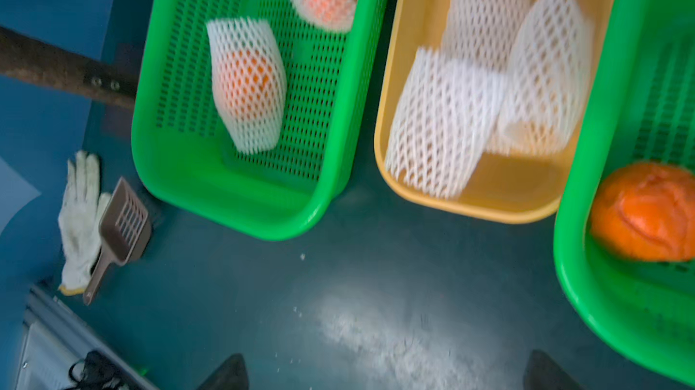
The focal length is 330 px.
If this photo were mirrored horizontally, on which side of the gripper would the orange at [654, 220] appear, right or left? left
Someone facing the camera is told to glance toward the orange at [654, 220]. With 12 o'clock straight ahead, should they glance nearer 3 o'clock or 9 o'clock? 9 o'clock
